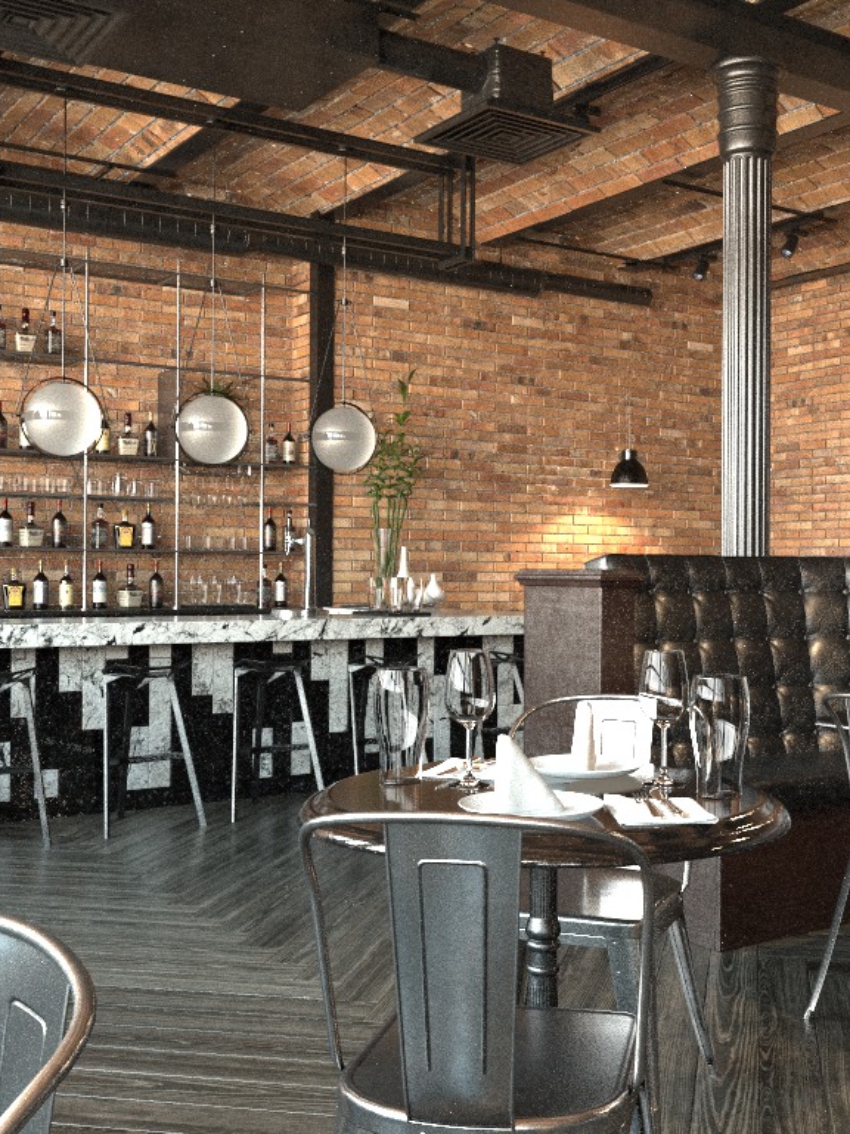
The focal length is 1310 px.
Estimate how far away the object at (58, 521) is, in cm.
788.8
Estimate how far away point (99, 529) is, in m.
7.98
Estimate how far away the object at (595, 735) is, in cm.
252.3
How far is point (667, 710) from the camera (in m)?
2.34
